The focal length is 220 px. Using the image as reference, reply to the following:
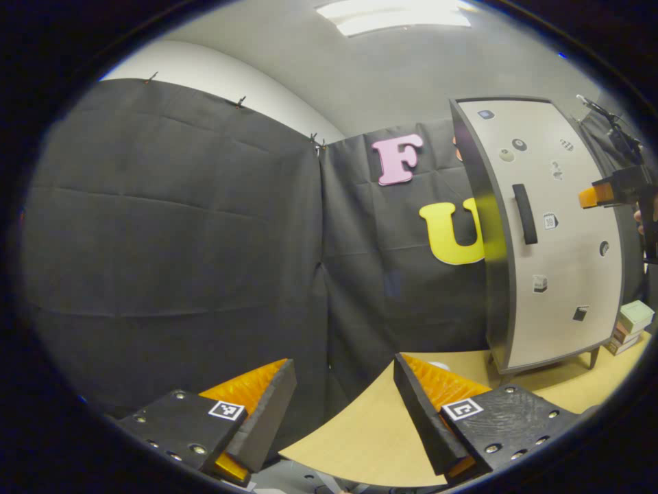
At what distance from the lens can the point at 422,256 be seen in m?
1.020

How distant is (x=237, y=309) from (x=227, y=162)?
717mm

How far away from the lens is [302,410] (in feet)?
2.731

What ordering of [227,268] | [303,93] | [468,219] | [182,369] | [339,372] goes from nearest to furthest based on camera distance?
[182,369] < [227,268] < [468,219] < [339,372] < [303,93]

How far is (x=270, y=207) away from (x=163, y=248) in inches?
22.42

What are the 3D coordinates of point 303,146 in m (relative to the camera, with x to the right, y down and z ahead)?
(-0.191, -0.802, 1.395)

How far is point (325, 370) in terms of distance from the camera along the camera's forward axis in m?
1.056

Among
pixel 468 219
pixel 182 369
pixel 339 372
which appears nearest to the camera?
pixel 182 369

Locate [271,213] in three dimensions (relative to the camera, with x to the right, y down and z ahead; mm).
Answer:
(-282, -185, 1040)

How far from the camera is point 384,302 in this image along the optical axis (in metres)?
1.091

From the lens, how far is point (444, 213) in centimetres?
98.7

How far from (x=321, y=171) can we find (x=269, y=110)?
1.047 m

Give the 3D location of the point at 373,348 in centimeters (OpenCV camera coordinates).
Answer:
(23.9, 64.1, 108.8)

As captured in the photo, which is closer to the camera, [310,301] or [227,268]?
[227,268]

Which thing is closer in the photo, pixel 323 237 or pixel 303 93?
pixel 323 237

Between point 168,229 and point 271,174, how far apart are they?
655 mm

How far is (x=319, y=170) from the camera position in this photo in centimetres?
148.2

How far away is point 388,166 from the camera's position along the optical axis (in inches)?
48.21

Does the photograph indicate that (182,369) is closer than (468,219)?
Yes

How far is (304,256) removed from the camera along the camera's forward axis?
3.802ft

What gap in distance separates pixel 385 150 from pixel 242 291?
4.022 feet

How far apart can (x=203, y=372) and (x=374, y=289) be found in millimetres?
929

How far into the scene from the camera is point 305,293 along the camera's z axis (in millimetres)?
1095
